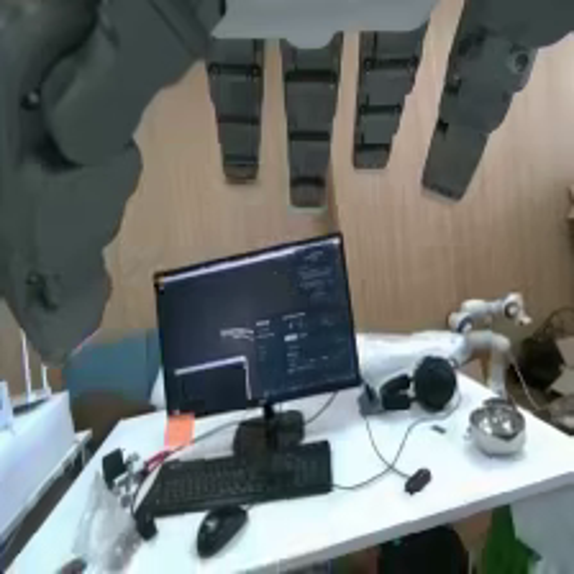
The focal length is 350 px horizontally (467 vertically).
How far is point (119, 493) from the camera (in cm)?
86.1
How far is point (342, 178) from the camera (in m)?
2.454
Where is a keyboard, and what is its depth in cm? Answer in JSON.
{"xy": [180, 488], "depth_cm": 81.5}
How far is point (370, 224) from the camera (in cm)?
248.9
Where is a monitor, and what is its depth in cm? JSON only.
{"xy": [272, 326], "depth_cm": 97.0}
